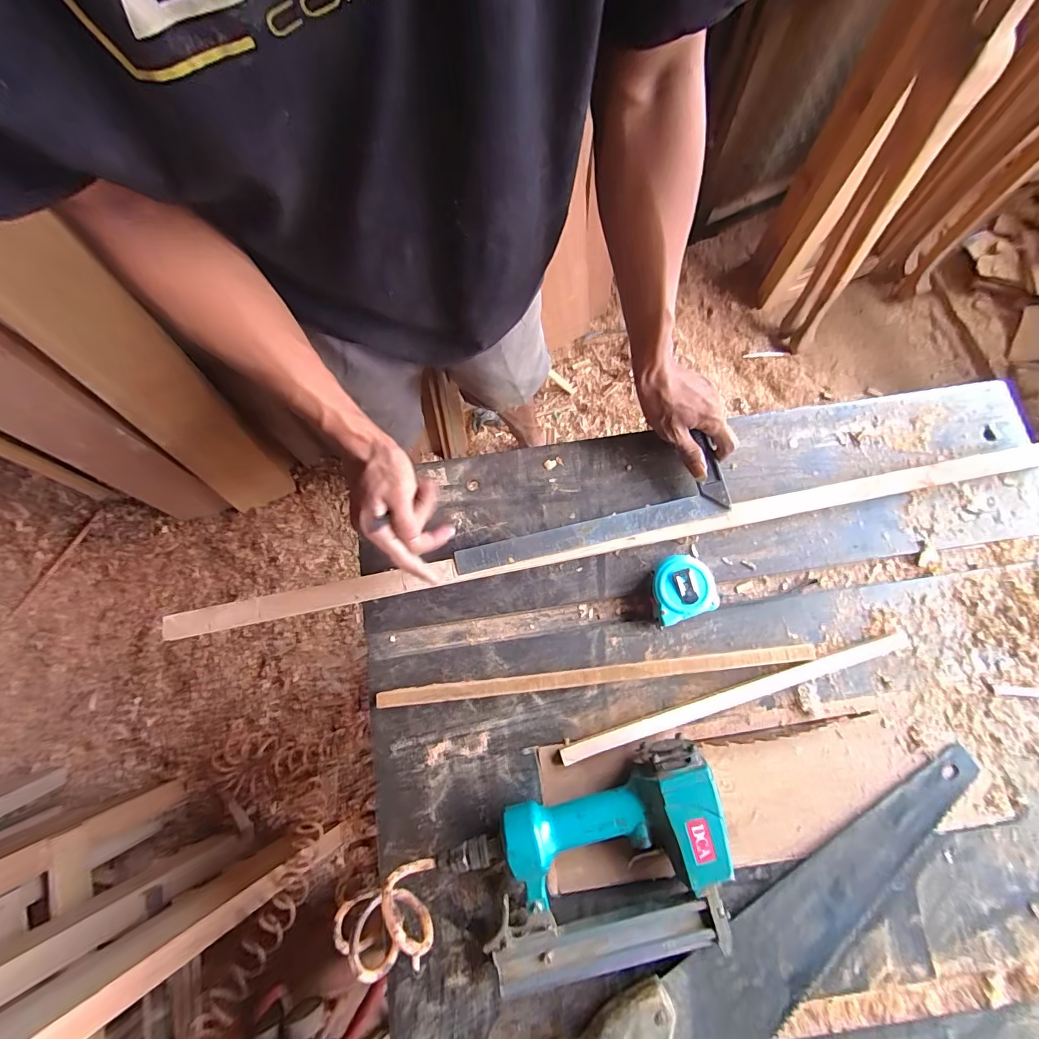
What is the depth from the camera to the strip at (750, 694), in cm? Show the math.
Opposite edges: (559, 759), (909, 638)
Real size across the view ≈ 37.8 cm
Size in the image = √((909 − 559)² + (759 − 638)²) = 370 px
Focal length ≈ 450 px
Depth = focal length × real size ÷ size in the image = 450 × 37.8 ÷ 370 = 46.0 cm
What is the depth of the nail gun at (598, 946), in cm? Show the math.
Opposite edges: (484, 952), (729, 845)
Real size across the view ≈ 24.0 cm
Size in the image = √((729 − 484)² + (952 − 845)²) = 267 px
Depth = focal length × real size ÷ size in the image = 450 × 24.0 ÷ 267 = 40.4 cm
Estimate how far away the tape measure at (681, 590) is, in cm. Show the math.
Opposite edges: (678, 553), (678, 623)
Real size across the view ≈ 7.4 cm
Size in the image = 623 − 553 = 70 px
Depth = focal length × real size ÷ size in the image = 450 × 7.4 ÷ 70 = 47.6 cm
